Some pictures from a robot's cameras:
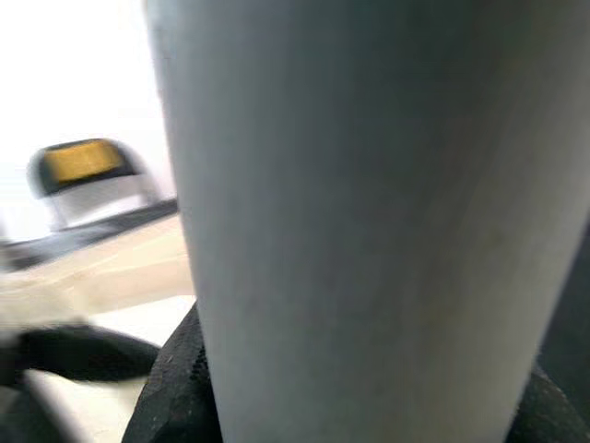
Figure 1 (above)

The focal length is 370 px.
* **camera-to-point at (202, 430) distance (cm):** 6.0
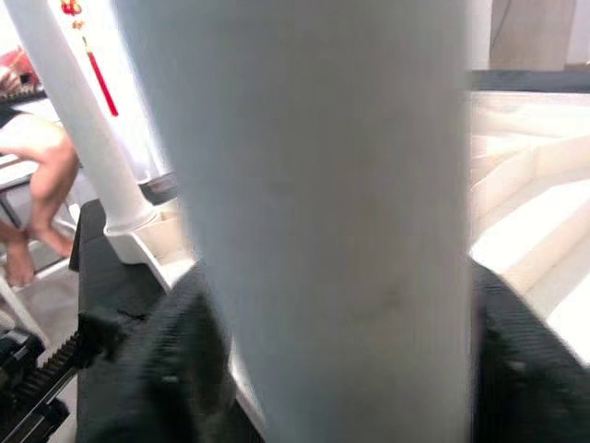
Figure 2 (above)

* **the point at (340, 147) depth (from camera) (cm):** 4.5
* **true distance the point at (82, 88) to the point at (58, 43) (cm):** 3.7
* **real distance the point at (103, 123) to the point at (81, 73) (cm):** 4.5
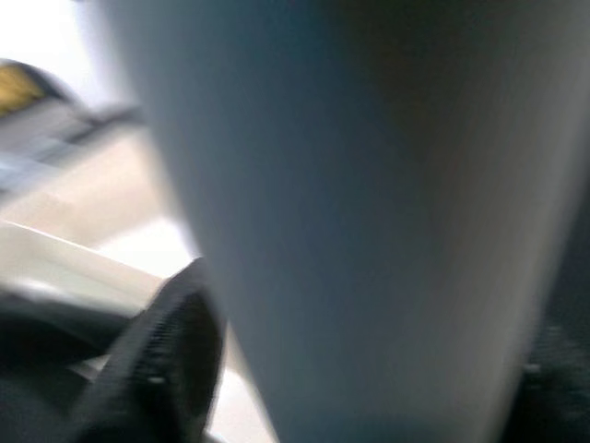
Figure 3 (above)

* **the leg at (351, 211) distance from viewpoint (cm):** 4.9
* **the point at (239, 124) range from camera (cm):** 4.7
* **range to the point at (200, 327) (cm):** 7.2
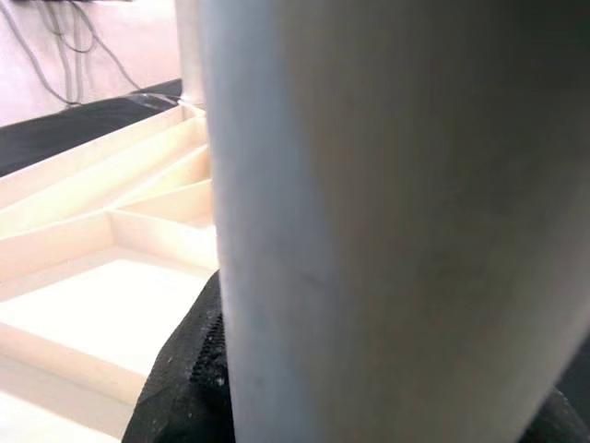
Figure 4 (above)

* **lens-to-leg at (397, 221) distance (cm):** 4.7
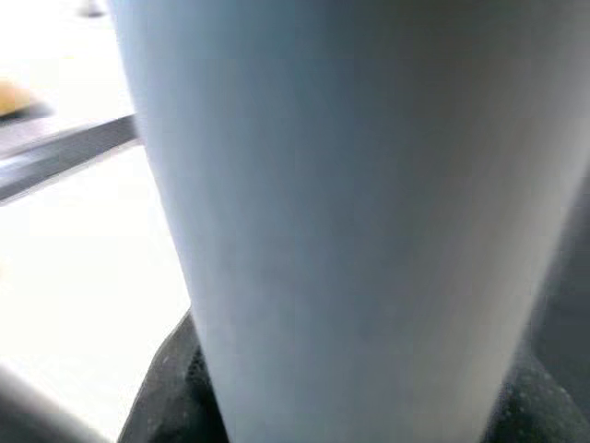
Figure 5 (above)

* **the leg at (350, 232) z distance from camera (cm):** 4.9
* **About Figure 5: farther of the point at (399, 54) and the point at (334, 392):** point at (334, 392)
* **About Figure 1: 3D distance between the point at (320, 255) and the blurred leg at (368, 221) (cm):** 0.8
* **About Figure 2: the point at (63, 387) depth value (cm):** 17.5
